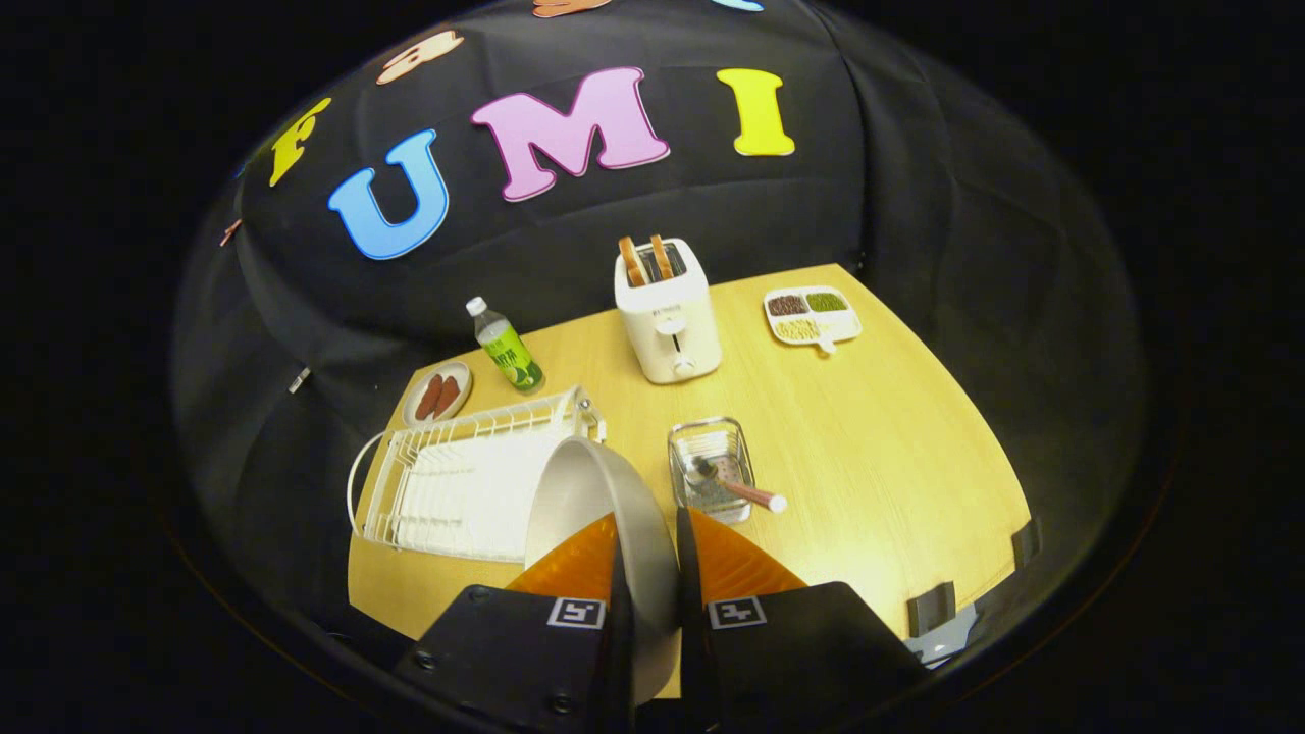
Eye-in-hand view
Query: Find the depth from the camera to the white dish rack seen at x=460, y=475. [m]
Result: ~0.425 m
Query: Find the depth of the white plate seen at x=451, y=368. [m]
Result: ~0.635 m
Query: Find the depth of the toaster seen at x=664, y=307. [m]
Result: ~0.378 m
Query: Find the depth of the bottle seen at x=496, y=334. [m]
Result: ~0.446 m
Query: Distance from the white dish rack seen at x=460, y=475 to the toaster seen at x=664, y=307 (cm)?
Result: ~41.1 cm
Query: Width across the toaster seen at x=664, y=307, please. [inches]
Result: ~4.2 in
